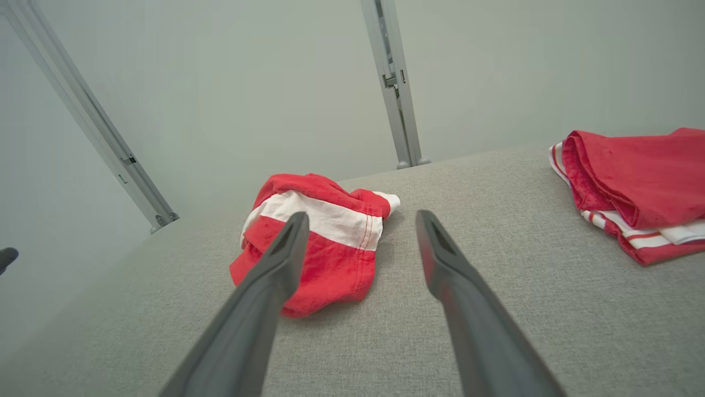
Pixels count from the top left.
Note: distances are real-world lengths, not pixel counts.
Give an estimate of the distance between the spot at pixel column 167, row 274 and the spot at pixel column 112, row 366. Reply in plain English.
The straight-line distance between the spot at pixel column 167, row 274 and the spot at pixel column 112, row 366 is 0.143 meters.
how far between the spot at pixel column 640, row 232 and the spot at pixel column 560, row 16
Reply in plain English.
As the crow flies, the spot at pixel column 640, row 232 to the spot at pixel column 560, row 16 is 0.646 meters.
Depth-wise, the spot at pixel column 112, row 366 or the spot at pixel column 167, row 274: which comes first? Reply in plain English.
Looking at the spot at pixel column 112, row 366 and the spot at pixel column 167, row 274, what sits nearer the lens is the spot at pixel column 112, row 366.
